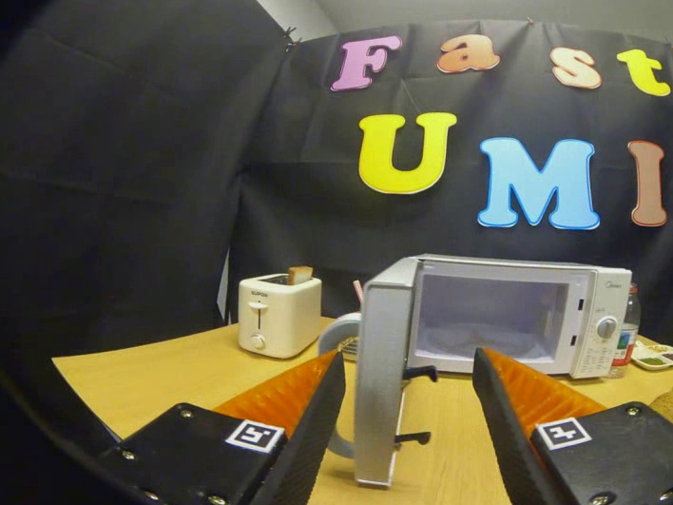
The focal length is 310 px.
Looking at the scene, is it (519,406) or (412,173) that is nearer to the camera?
(519,406)

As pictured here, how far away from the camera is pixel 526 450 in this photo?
5.8cm

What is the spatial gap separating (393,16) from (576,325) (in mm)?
2886

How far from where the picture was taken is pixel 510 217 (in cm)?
72.8

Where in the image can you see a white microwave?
(518,315)

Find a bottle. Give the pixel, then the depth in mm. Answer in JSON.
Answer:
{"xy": [628, 324], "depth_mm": 346}

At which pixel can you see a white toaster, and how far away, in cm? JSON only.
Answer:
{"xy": [278, 315], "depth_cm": 56.0}

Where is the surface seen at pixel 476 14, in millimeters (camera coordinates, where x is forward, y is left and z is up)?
(1573, -952, 2171)

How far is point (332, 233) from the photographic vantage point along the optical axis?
0.97 metres

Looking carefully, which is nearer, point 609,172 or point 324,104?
point 609,172

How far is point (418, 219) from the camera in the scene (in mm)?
851

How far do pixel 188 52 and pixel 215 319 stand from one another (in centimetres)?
104.4

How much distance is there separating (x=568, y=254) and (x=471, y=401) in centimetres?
54.4

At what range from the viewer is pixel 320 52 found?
1.10m

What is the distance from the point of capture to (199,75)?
2.664 feet

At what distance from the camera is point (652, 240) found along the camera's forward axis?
1.745 feet

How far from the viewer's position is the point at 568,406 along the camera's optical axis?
0.07 m

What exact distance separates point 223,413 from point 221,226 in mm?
1052

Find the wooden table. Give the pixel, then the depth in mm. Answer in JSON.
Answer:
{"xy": [175, 372], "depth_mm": 439}

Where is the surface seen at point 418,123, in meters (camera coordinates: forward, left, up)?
(0.871, -0.240, 0.464)

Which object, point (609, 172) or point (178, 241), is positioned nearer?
point (609, 172)
